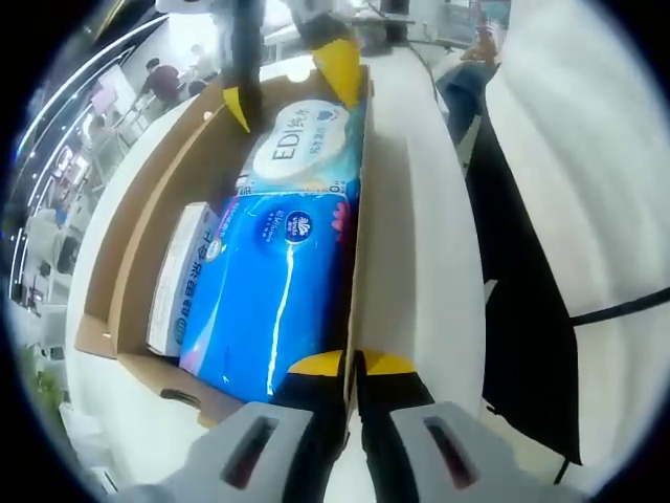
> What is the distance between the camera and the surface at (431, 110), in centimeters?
about 25.0 centimeters
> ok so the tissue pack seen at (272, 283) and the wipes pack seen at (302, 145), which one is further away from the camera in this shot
the wipes pack
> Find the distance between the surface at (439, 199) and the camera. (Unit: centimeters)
about 19.0 centimeters
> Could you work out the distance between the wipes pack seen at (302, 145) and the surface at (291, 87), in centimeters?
about 10.7 centimeters
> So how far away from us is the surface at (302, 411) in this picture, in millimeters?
about 56 millimeters
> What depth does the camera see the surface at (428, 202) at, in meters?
about 0.190 meters
